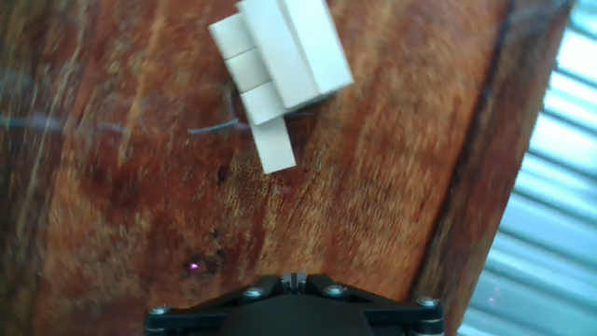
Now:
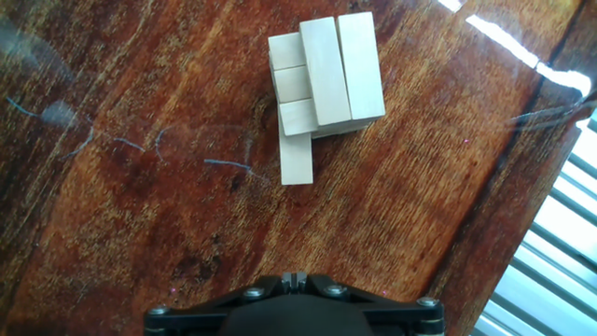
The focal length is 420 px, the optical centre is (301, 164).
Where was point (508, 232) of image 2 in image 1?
[505, 164]
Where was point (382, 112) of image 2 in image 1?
[349, 77]
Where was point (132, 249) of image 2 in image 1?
[135, 260]
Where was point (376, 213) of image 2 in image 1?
[368, 173]
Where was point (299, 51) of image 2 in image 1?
[247, 33]
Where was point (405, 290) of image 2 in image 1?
[410, 243]
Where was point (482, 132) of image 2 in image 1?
[460, 64]
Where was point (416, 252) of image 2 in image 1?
[415, 203]
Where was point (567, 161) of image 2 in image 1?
[555, 75]
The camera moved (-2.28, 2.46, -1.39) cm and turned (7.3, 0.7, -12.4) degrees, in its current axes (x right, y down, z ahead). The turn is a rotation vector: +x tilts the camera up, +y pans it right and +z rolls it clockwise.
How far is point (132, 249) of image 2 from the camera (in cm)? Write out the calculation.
Match in image 1: (135, 260)
Lens distortion: small
Without the rotation = (135, 260) rotated by (-7.3, -0.7, 12.4) degrees = (100, 278)
Disparity in x = 100 - 132 = -32 px
Pixels from centre = 100 - 301 = -201 px
Depth = (focal length · move right - pixels from centre · move ahead) / disparity = (420 · (-2.28) - (-201) · (-1.39)) / (-32) = (-957.6 - 279.39) / (-32) = -1236.99 / (-32) = 38.7 cm
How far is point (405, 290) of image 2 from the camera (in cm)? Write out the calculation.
Match in image 1: (410, 243)
Lens distortion: small
Without the rotation = (410, 243) rotated by (-7.3, -0.7, 12.4) degrees = (382, 321)
Disparity in y = 321 - 290 = 31 px
Pixels from centre = 321 - 164 = 157 px
Depth = (focal length · move down - pixels from centre · move ahead) / disparity = (420 · 2.46 - 157 · (-1.39)) / 31 = (1033.2 - (-218.23)) / 31 = 1251.43 / 31 = 40.4 cm
